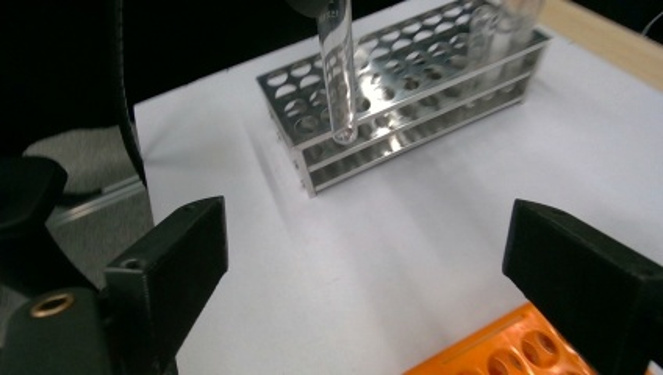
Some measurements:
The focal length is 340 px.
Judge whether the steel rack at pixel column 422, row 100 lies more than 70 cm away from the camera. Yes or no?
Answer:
no
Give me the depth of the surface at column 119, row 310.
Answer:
about 6.0 cm
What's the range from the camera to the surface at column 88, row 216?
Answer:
about 123.2 cm
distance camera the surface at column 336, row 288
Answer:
about 26.7 cm
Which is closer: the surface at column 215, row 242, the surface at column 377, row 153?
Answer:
the surface at column 215, row 242
